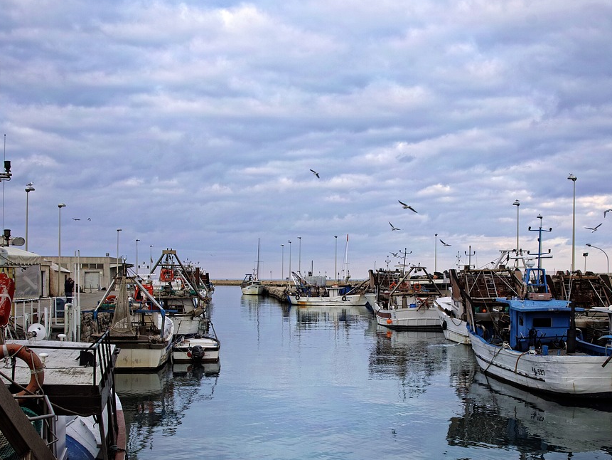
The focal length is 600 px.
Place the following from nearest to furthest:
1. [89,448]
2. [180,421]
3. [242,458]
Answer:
[89,448], [242,458], [180,421]

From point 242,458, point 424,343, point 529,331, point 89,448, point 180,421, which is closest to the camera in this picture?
point 89,448

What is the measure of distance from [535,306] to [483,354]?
4.86 m

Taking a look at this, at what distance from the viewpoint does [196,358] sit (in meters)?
32.7

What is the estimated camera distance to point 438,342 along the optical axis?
46.2 meters

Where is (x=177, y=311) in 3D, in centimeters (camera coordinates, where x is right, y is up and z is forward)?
(-957, -609, 4543)

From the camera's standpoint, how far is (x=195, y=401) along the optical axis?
25.0 meters

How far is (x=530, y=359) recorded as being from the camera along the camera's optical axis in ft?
83.0

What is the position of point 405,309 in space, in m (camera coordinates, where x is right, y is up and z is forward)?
(9.36, -7.44, 56.10)

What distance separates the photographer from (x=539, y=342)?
26.8 metres

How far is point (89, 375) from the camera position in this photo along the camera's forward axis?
10931mm

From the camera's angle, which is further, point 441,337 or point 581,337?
point 441,337

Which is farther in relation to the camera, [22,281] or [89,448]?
[22,281]

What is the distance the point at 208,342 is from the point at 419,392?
12439 mm

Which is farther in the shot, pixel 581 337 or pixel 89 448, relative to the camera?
pixel 581 337

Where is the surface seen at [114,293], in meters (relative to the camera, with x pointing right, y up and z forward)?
(-17.52, -5.79, 56.15)

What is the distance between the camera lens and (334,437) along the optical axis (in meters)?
19.6

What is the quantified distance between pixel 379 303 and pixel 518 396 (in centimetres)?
4696

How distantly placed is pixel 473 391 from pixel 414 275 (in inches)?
2010

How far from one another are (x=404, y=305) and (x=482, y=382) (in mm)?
30157

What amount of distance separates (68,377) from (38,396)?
5.33 ft

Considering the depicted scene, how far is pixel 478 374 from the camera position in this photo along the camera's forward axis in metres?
31.5

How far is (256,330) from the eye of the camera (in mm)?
55746
